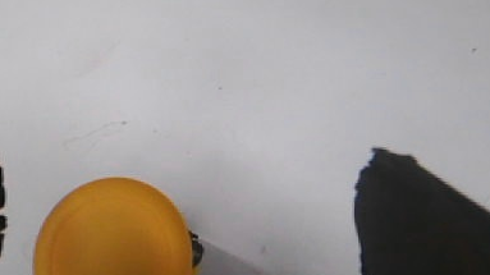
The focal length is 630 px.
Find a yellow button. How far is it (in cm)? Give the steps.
Location: (114, 251)
Edges: (33, 261), (192, 261)
Size in the image = 192 − 33 = 159 px
Actual size ≈ 3.8 cm
Depth = focal length × actual size ÷ size in the image = 630 × 3.8 ÷ 159 = 15.1 cm
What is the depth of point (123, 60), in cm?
24.7
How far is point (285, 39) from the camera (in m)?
0.249
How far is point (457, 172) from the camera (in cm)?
23.2
